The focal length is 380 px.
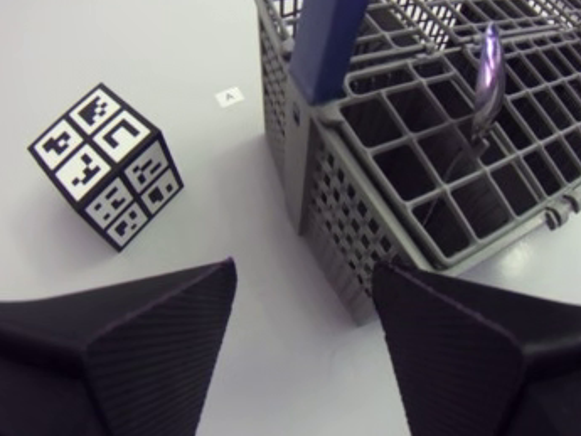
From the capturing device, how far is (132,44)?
0.951 feet

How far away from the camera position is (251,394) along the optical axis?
0.618 feet

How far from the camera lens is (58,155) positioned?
173mm

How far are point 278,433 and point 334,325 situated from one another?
0.222 ft

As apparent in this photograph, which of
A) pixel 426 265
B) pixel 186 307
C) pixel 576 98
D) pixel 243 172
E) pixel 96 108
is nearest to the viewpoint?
pixel 186 307

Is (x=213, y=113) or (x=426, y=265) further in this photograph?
(x=213, y=113)

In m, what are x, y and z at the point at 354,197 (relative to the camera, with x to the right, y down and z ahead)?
(0.020, -0.006, 0.117)

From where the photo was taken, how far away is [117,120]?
0.18 metres

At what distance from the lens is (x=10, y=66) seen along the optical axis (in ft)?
0.93

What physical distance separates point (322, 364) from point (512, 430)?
0.538ft

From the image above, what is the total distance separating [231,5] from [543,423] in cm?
36.7

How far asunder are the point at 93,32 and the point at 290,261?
284 millimetres

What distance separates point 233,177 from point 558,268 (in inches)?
9.13

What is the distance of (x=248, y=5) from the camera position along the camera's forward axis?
0.31 meters

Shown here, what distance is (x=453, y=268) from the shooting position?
10.3cm

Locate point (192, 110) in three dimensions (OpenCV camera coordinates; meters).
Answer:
(-0.071, -0.076, 0.261)

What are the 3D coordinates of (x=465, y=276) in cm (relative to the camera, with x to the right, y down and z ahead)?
(10.7, 3.8, 21.6)

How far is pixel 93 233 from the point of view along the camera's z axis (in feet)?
0.72

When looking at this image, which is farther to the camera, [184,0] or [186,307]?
[184,0]

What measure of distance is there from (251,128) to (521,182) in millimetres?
184

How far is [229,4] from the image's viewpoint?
0.31m

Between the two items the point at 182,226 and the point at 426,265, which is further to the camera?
the point at 182,226

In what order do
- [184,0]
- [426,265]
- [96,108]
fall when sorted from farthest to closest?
[184,0] → [96,108] → [426,265]
